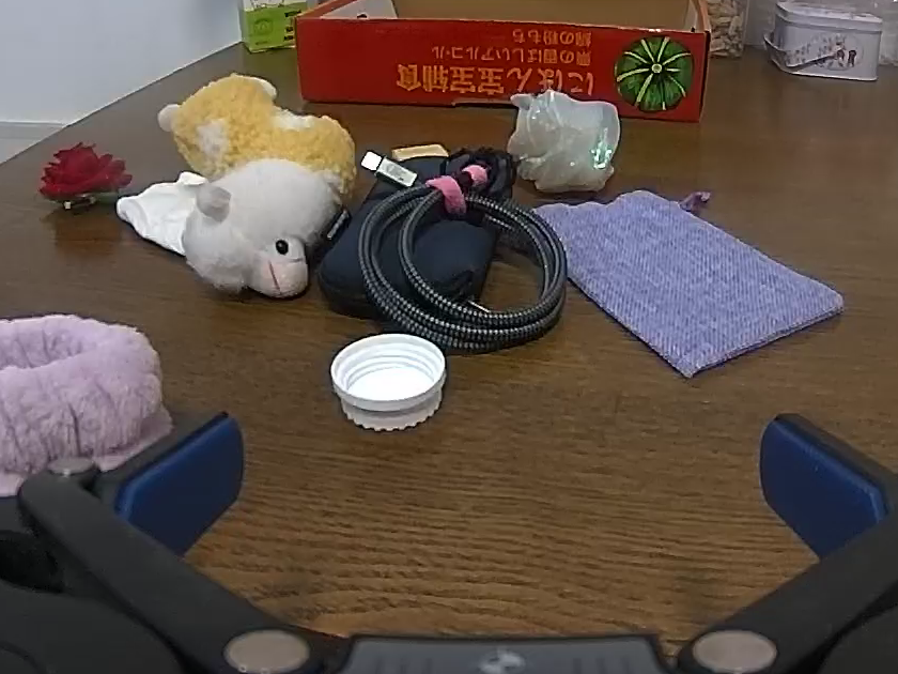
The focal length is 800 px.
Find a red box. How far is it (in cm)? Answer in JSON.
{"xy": [392, 41], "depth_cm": 60.8}
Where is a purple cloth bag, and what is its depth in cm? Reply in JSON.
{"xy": [665, 273], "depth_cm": 37.0}
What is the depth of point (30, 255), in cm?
39.6
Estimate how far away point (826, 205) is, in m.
0.454
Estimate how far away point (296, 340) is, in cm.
32.6
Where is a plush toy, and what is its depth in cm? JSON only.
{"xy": [232, 123], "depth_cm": 39.0}
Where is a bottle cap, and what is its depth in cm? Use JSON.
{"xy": [386, 379], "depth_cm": 27.9}
